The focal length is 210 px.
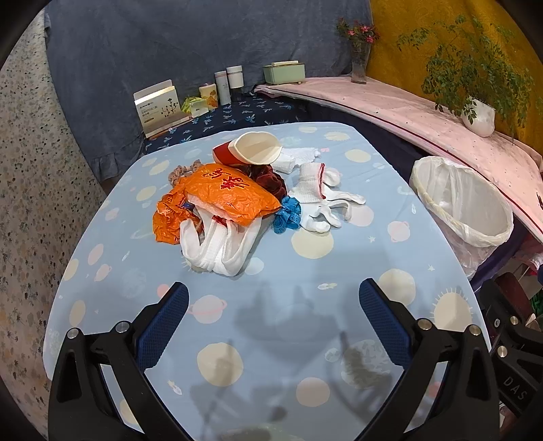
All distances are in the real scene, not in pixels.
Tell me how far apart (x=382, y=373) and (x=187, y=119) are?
0.989 m

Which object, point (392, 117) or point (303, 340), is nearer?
point (303, 340)

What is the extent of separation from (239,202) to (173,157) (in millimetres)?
359

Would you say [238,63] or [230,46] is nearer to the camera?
[230,46]

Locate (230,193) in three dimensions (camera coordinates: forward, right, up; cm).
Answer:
(24.6, -5.0, 3.2)

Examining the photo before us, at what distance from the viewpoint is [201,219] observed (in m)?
0.257

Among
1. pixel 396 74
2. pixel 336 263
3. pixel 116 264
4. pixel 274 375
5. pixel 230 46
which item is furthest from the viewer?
pixel 396 74

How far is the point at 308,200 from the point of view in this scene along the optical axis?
29.2cm

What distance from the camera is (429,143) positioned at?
0.385 meters

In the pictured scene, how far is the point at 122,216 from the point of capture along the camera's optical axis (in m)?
0.341

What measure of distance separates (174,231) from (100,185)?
0.874 m

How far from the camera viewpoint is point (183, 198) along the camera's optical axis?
12.72 inches

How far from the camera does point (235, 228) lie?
0.236 m

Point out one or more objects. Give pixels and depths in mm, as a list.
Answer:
- blue tape (287, 214): 265 mm
- orange plastic bag (224, 195): 243 mm
- table (305, 339): 172 mm
- red-and-white paper cup (251, 149): 266 mm
- dark red scrunchie (268, 178): 272 mm

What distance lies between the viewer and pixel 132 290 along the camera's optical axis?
0.734 feet

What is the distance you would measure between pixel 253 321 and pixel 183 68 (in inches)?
42.73

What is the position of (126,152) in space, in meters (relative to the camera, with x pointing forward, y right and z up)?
(0.788, -0.704, 0.329)

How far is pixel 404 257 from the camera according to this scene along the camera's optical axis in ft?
0.711
